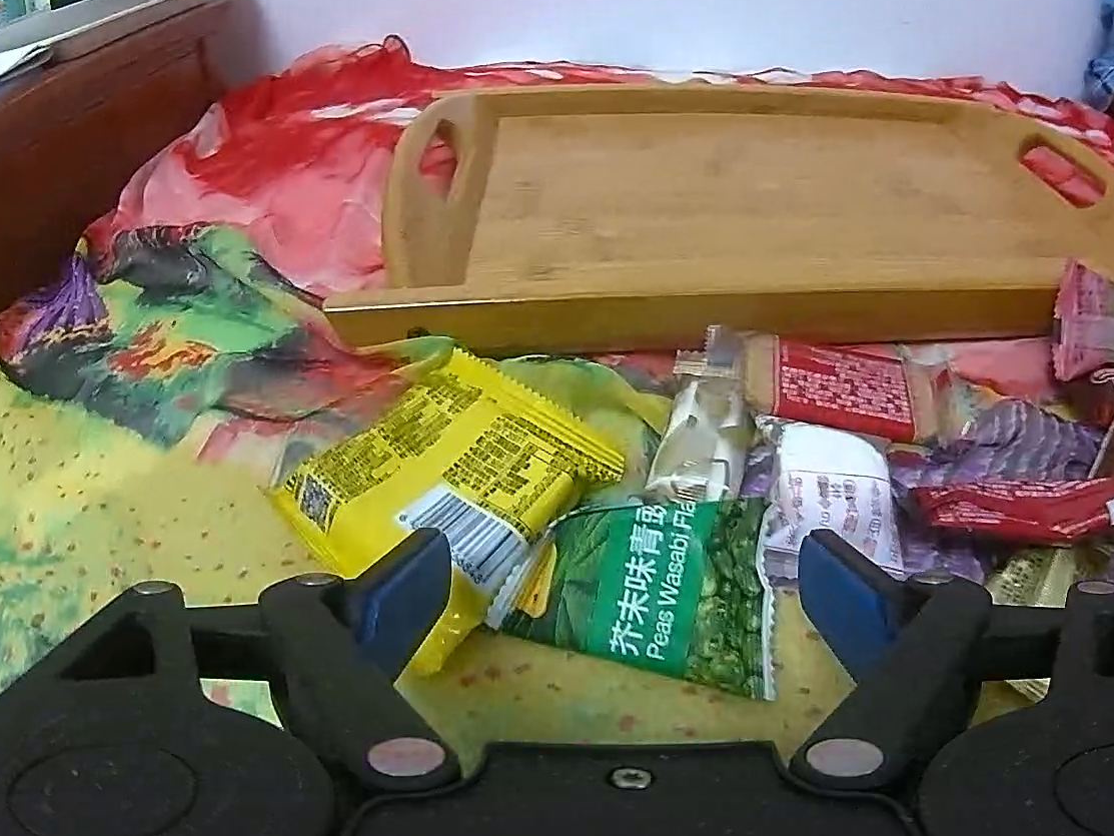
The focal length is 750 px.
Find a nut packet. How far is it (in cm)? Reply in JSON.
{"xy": [660, 589], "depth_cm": 16.8}
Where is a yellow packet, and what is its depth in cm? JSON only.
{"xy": [475, 458], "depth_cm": 20.3}
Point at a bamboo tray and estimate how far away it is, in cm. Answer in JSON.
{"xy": [604, 218], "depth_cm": 32.0}
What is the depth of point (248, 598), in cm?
17.7
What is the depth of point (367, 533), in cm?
17.9
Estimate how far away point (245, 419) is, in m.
0.229
